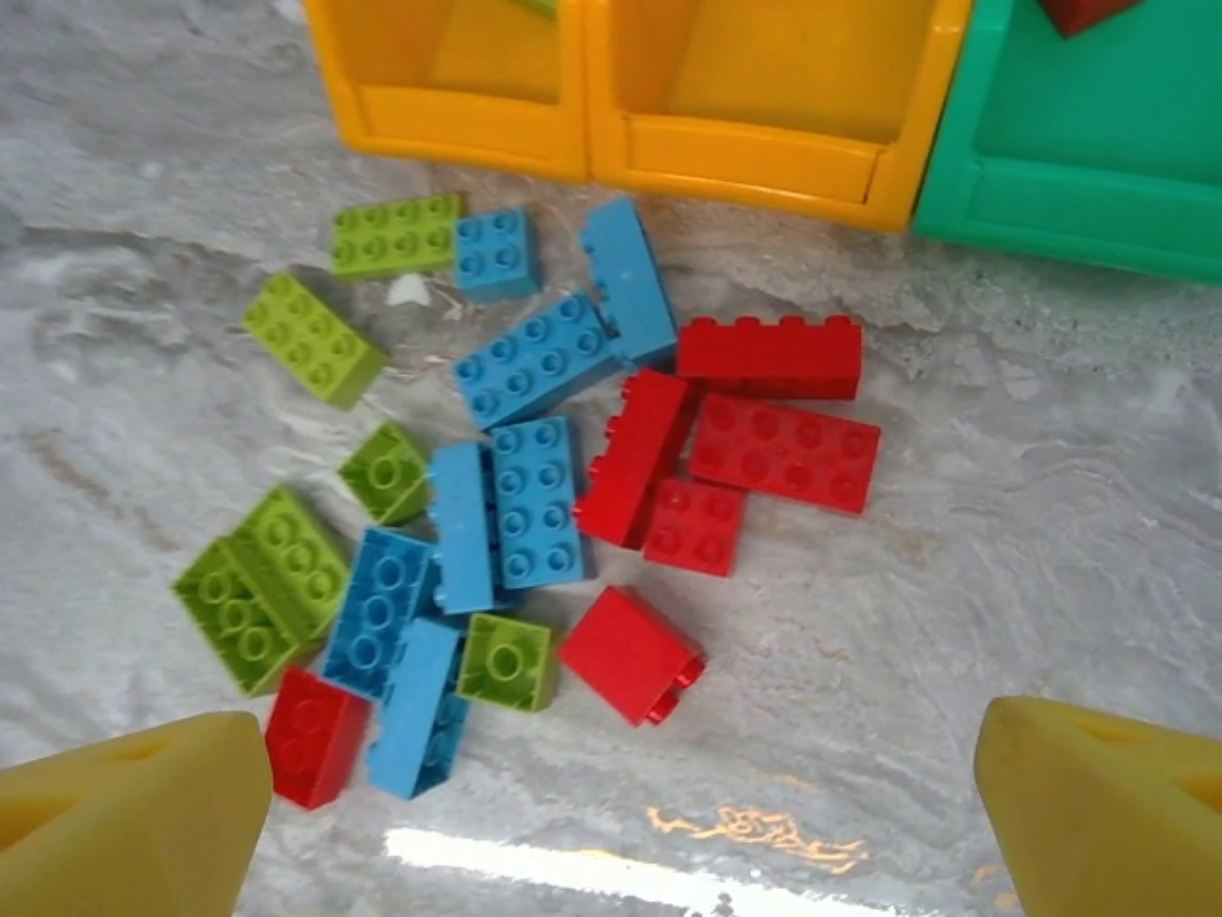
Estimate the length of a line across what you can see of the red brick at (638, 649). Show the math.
True size ≈ 3.5 cm
Edges: (600, 696), (665, 618)
Size in the image = √((665 − 600)² + (696 − 618)²) = 102 px
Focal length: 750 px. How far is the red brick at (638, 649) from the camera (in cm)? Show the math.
Distance from the camera = focal length × true size / size in the image = 750 × 3.5 / 102 = 25.7 cm
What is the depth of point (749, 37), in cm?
31.3
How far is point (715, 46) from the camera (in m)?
0.316
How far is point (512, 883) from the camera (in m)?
0.285
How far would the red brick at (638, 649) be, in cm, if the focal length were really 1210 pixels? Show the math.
Distance from the camera = focal length × true size / size in the image = 1210 × 3.5 / 102 = 41.5 cm
